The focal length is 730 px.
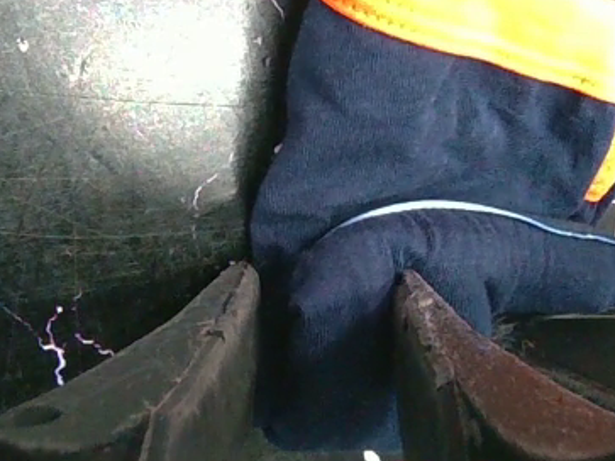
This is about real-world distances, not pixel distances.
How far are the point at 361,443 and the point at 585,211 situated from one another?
0.249 feet

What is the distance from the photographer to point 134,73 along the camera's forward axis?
0.126 metres

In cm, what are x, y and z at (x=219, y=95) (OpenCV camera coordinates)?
(-1.6, -2.5, 13.6)

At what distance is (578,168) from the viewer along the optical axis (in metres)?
0.160

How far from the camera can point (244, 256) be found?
0.151m

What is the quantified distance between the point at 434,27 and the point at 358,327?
0.057 m

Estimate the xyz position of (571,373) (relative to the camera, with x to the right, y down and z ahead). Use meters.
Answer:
(0.055, 0.030, 0.153)

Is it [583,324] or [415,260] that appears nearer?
[415,260]

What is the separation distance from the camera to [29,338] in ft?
0.432

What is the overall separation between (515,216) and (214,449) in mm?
85

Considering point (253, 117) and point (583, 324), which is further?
point (583, 324)

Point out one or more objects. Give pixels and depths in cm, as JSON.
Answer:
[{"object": "underwear", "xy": [443, 121], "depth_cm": 14.3}]

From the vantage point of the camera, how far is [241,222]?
0.483 feet

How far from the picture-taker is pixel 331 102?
0.134 metres

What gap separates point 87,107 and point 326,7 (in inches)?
1.78

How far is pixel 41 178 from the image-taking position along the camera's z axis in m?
0.123

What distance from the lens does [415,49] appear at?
0.132 m

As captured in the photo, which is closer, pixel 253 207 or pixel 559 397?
pixel 559 397
